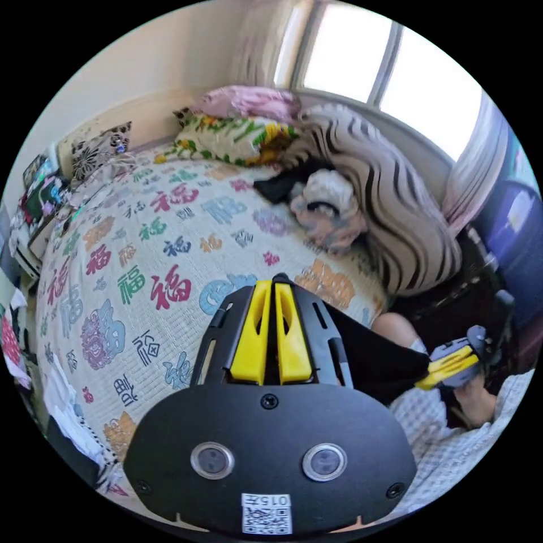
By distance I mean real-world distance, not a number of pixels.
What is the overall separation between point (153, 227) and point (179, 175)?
1.580 ft

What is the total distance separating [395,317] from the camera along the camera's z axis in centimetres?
41.1

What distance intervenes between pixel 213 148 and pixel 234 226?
32.58 inches

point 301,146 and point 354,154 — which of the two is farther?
point 301,146

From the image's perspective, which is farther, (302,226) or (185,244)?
(302,226)

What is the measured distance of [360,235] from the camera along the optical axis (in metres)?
0.604

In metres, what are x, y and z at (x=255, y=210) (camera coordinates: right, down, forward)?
(-0.079, -0.292, 0.651)

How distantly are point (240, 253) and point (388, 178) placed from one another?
2.083 feet

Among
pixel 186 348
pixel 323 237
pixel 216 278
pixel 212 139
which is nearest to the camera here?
pixel 186 348

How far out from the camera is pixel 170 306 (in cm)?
38.0

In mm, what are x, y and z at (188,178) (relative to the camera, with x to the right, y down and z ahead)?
(-490, -567, 729)

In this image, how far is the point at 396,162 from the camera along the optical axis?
0.439 meters

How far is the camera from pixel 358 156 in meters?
0.495

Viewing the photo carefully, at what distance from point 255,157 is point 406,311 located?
115.1 centimetres

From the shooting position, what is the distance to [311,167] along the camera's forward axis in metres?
0.672

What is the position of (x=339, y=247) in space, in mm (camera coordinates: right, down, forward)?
(256, -117, 584)

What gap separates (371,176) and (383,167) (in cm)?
7.8

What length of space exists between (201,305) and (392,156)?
93.1cm

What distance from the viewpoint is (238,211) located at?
62.7 centimetres

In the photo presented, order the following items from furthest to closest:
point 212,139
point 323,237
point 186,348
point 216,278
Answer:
point 212,139
point 323,237
point 216,278
point 186,348

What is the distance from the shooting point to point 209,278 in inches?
17.58

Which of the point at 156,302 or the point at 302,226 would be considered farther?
the point at 302,226

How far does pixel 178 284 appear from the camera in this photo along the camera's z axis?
1.366 feet
